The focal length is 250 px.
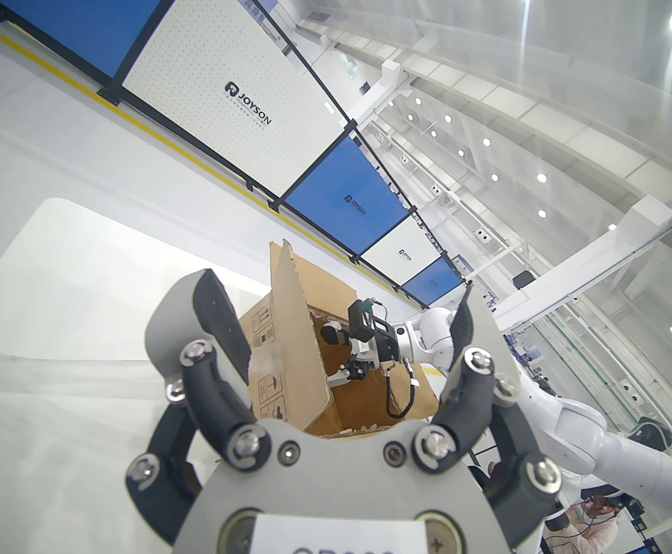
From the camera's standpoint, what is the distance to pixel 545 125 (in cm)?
441.2

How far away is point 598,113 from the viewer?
3663mm

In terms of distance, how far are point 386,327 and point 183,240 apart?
1459 millimetres

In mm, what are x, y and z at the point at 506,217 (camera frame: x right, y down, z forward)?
(4245, -1521, 6319)

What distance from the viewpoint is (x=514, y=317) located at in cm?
504.6

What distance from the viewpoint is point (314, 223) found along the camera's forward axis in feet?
9.904

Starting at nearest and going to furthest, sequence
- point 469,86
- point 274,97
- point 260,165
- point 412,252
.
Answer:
1. point 274,97
2. point 260,165
3. point 412,252
4. point 469,86

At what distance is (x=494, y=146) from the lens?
18.534ft

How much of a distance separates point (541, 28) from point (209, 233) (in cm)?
566.6

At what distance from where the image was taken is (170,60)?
5.425ft

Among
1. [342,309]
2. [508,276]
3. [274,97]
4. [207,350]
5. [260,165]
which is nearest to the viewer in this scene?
[207,350]

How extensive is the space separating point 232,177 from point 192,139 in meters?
0.444

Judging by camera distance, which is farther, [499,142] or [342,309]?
[499,142]

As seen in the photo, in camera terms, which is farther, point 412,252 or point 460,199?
point 460,199

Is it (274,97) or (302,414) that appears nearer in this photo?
(302,414)

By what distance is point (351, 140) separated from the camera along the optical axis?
7.984 feet

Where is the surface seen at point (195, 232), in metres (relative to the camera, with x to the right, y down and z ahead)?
(-0.930, -0.288, 1.570)

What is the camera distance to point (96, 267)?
38.6cm

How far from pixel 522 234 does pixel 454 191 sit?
2.056m

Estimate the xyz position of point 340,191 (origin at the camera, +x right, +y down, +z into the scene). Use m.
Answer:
(-0.007, -0.960, 2.806)

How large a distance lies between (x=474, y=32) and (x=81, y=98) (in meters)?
6.224

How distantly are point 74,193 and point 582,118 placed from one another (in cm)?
662.6

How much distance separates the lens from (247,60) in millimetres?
1778
